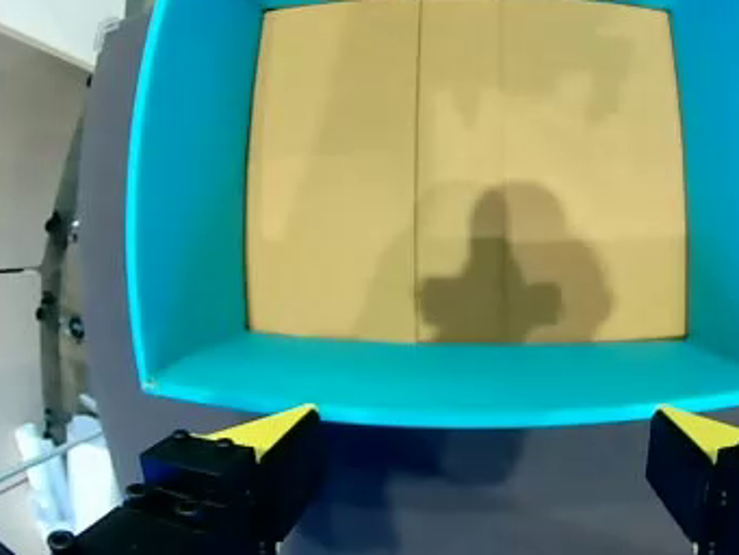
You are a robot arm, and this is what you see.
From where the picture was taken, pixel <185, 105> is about 28 centimeters away.
